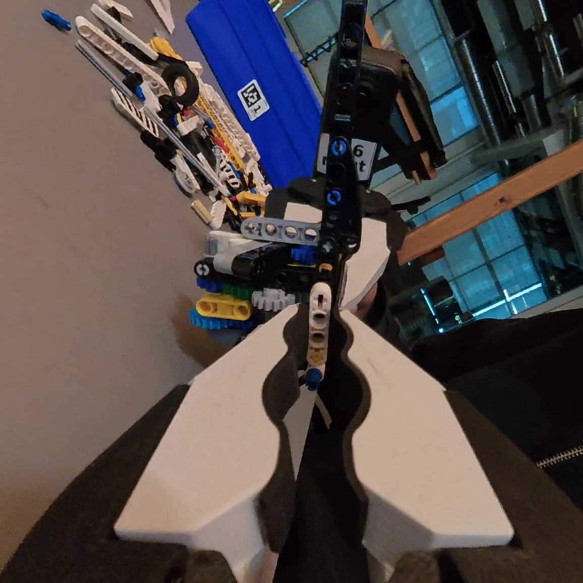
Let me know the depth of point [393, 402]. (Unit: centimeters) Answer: approx. 8.6 cm
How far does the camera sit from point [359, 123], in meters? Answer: approx. 0.285 m
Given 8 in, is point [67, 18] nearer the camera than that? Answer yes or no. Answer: no
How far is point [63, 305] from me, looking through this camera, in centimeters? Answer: approx. 15.7 cm
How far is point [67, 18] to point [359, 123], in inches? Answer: approx. 7.4 in
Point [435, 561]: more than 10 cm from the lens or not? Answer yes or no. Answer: no
